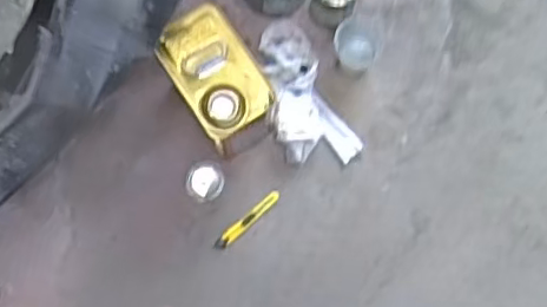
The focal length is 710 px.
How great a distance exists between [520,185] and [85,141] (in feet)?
2.218

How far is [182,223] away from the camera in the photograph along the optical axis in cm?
109.1

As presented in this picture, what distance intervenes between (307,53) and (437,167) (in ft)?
0.873

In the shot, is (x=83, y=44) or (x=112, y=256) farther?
(x=112, y=256)

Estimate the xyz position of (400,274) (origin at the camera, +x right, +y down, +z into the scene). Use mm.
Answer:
(195, 186, 1090)

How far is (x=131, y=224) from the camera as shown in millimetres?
1087

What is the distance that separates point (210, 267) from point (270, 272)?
0.093m

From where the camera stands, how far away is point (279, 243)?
3.550ft

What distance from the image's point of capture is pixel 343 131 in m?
1.090

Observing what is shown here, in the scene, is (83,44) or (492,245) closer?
(83,44)

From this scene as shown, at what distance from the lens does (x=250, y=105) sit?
888 mm

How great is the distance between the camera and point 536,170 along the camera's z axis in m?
1.104

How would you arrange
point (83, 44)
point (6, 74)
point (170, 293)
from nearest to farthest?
point (83, 44), point (6, 74), point (170, 293)

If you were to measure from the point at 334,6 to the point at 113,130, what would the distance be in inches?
15.04

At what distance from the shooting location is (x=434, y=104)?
1093 millimetres

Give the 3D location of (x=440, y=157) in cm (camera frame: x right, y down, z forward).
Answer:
(25.6, 0.6, 109.4)

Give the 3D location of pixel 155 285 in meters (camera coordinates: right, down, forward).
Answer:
(-0.183, 0.203, 1.083)

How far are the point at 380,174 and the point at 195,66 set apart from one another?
1.186ft

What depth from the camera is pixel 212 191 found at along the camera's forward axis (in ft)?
3.580

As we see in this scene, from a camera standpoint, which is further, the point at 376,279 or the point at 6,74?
the point at 376,279

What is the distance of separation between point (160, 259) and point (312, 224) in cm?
24.1

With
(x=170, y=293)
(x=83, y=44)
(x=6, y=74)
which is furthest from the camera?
(x=170, y=293)

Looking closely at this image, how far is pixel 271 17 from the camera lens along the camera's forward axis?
1087 millimetres
